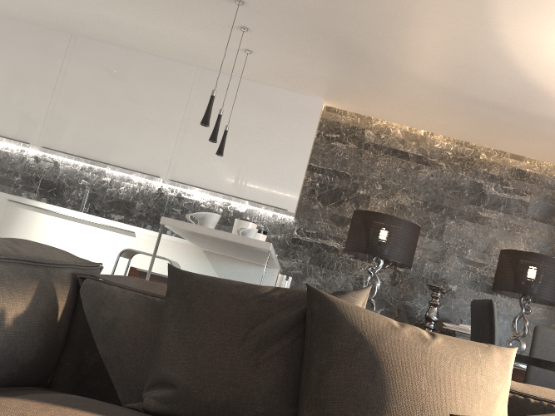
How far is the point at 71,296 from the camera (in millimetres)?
1776

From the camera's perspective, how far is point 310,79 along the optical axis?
5.92 meters

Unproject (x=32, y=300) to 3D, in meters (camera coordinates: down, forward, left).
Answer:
(0.20, 1.57, 0.52)

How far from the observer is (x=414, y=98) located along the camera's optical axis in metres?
5.68

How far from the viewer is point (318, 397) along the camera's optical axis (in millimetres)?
1395

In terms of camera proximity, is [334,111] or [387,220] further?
[334,111]

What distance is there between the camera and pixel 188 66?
6432mm

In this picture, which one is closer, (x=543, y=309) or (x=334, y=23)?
(x=334, y=23)

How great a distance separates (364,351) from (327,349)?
0.24 feet

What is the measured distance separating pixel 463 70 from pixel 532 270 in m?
1.97

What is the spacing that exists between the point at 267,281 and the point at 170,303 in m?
4.21

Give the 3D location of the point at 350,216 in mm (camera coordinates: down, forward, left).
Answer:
(79, 6583, -663)

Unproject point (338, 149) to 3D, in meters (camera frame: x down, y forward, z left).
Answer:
(-0.54, 6.67, -0.56)

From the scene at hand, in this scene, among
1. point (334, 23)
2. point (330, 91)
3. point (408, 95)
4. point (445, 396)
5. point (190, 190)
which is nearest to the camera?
point (445, 396)

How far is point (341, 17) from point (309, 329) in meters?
3.33

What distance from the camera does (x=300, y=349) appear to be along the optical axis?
1.53m

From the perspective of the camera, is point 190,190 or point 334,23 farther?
point 190,190

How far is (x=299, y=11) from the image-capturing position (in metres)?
4.61

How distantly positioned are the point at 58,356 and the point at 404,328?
2.67 ft

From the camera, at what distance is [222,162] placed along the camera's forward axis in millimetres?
6315

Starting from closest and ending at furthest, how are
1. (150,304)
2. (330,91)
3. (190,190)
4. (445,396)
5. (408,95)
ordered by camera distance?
(445,396) → (150,304) → (408,95) → (330,91) → (190,190)

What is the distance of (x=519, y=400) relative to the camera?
1563 mm

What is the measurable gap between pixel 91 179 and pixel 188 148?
38.7 inches
